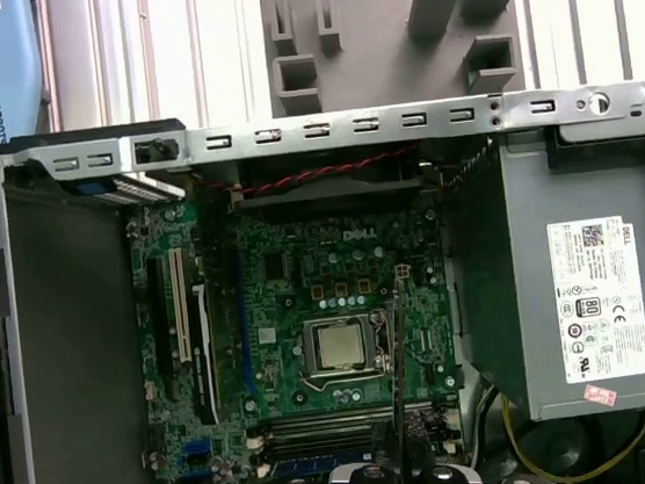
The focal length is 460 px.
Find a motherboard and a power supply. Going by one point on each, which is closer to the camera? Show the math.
Motherboard: at (280, 279), depth: about 35.9 cm
Power supply: at (557, 291), depth: about 22.1 cm
Compare the depths: 22.1 < 35.9
Closer to the camera: power supply
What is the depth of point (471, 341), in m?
0.337
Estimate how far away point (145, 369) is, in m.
0.355
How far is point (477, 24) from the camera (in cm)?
37.7
